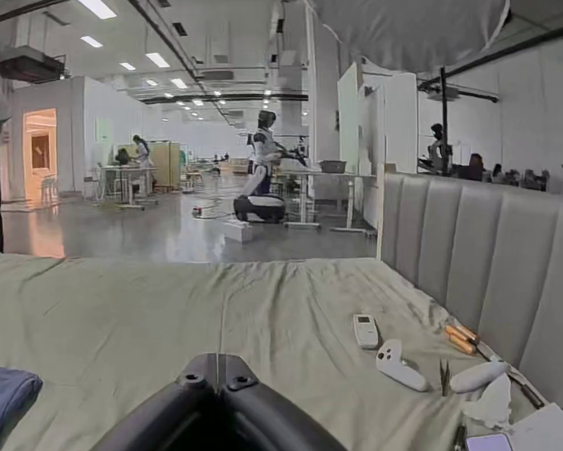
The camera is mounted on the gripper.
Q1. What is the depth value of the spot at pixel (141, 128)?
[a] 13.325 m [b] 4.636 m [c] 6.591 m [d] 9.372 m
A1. [c] 6.591 m

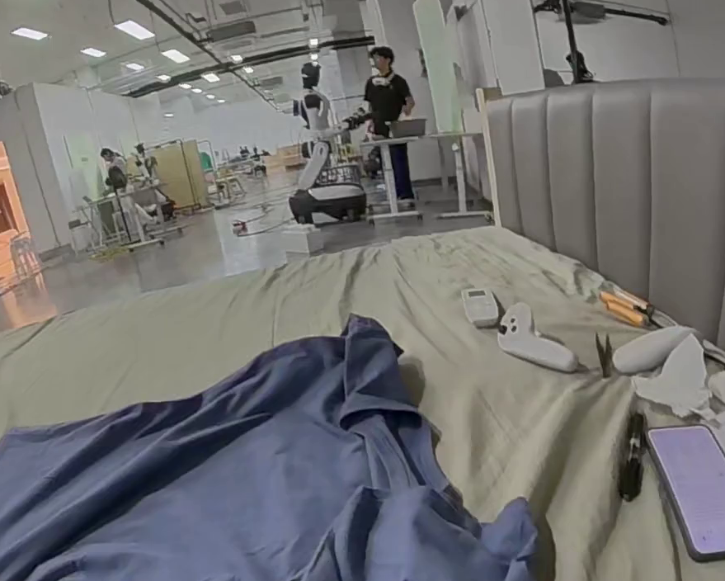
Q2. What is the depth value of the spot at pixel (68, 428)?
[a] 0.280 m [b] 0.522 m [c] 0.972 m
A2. [b] 0.522 m

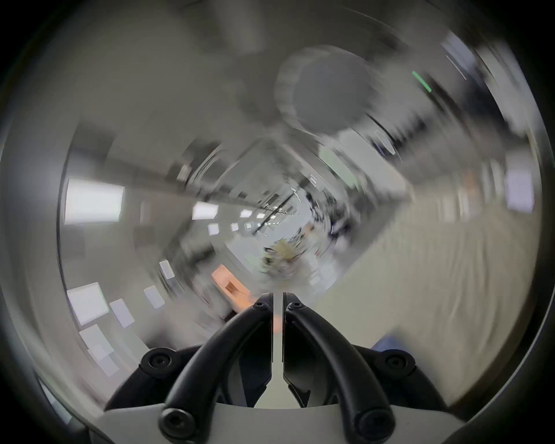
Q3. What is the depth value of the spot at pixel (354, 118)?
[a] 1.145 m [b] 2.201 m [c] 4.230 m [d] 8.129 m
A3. [a] 1.145 m

